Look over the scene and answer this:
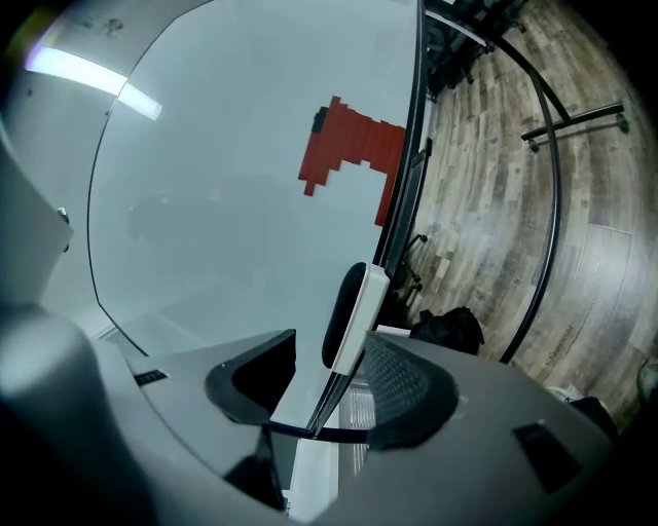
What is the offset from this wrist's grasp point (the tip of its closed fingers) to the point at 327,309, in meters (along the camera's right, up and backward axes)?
(0.005, -0.001, -0.057)

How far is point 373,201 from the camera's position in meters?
0.140

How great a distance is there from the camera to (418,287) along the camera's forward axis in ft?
3.657

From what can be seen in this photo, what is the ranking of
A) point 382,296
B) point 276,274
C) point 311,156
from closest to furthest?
1. point 382,296
2. point 311,156
3. point 276,274

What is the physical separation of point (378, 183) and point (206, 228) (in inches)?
7.54

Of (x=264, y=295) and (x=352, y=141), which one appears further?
(x=264, y=295)

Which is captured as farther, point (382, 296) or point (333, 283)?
point (333, 283)

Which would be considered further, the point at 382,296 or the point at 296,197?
the point at 296,197

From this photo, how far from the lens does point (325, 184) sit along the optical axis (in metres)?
0.138

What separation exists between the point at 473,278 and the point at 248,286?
38.99 inches

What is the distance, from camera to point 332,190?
0.457 feet

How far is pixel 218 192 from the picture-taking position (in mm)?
140

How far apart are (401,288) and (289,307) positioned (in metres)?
1.403

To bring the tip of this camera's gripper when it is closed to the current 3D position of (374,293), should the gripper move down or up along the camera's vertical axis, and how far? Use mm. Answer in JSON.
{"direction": "up", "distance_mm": 28}

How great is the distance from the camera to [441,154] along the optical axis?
41.43 inches

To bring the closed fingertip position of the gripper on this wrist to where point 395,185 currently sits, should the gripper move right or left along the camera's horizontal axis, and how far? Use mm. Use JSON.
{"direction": "right", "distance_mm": 70}

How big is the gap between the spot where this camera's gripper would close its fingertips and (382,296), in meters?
0.053

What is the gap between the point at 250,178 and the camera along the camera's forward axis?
0.137 metres

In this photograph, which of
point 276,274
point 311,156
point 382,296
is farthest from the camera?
point 276,274

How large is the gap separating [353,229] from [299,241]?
0.053m

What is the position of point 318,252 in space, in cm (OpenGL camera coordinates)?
(-1.1, 0.7, -15.2)

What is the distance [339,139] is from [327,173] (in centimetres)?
3.8

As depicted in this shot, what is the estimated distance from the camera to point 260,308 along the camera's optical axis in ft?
0.546

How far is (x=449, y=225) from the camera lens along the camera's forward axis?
3.000 feet

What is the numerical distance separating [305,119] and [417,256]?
4.455ft

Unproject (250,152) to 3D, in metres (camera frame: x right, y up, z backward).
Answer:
(-0.081, 0.110, -0.131)

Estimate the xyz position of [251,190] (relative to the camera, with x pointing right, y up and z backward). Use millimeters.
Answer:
(-79, 70, -140)
